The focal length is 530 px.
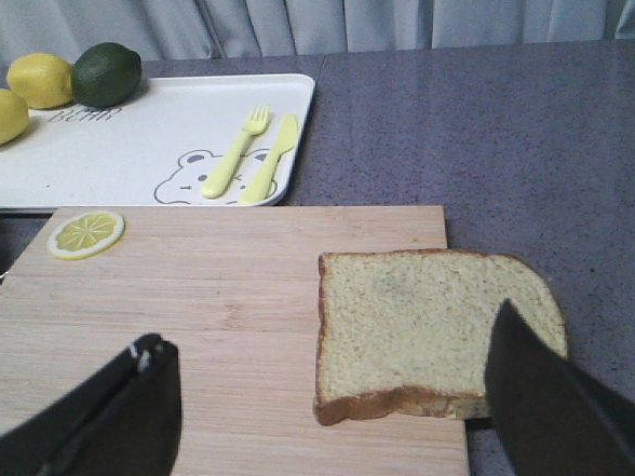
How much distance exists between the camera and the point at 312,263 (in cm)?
38.6

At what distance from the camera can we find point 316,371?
0.300 metres

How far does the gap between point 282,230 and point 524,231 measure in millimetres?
188

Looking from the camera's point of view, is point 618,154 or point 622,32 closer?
point 618,154

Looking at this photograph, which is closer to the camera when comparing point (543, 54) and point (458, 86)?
point (458, 86)

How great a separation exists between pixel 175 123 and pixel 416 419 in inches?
17.08

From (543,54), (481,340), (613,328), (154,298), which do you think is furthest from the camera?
(543,54)

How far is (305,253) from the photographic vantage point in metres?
0.395

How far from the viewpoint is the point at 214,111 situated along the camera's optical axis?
1.997 ft

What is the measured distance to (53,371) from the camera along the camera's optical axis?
0.334 metres

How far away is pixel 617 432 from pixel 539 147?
1.548ft

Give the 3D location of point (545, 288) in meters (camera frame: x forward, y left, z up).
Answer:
(0.329, -0.140, -0.031)

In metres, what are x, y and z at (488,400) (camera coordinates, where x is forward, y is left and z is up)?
(0.114, -0.036, -0.034)

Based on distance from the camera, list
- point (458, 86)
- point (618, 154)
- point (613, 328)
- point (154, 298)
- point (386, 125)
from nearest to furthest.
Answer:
point (613, 328)
point (154, 298)
point (618, 154)
point (386, 125)
point (458, 86)

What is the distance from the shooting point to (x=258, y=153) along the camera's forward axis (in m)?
0.529

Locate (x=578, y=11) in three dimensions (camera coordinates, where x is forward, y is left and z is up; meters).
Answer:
(0.655, -0.323, 0.281)

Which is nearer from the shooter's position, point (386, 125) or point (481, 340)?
point (481, 340)

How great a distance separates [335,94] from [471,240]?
288 millimetres

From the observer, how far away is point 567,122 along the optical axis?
528mm

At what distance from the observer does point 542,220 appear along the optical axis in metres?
0.422

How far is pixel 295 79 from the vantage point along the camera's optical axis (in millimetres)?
639

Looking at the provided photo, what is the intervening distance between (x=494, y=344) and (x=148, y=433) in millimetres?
69

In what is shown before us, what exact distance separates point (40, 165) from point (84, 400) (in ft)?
1.755
